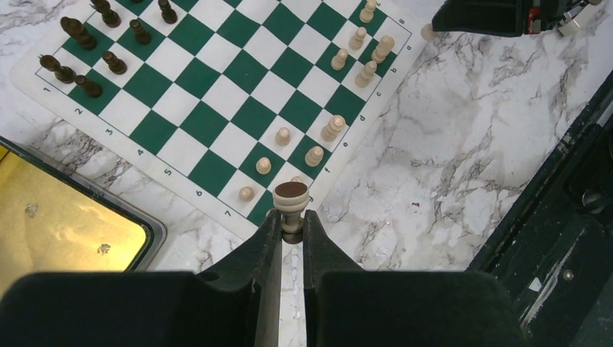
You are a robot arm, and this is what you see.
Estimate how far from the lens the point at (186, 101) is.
Roughly 13.0 in
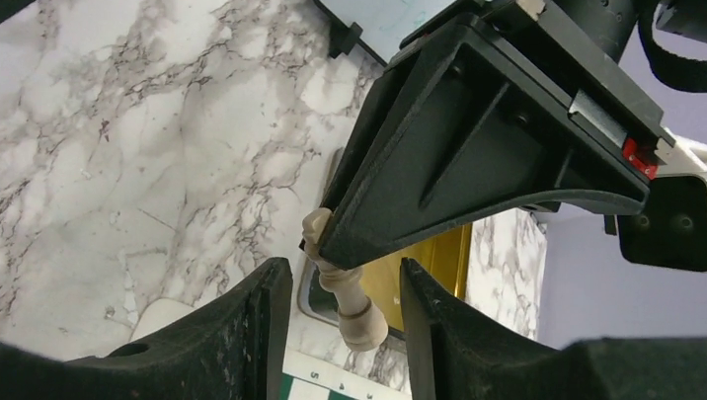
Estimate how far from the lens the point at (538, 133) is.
Roughly 5.9 in
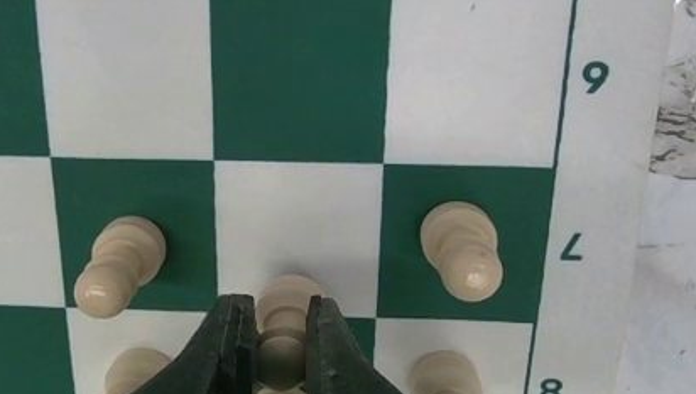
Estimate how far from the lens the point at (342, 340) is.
Roughly 4.5 in
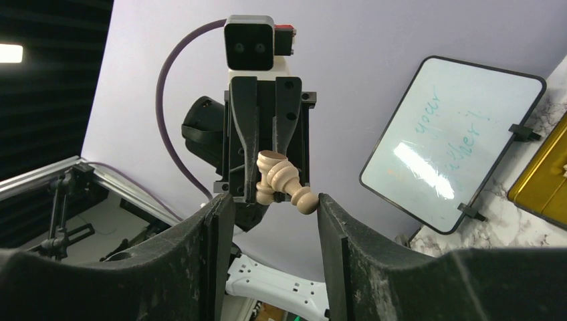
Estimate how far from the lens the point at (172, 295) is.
Roughly 2.7 in
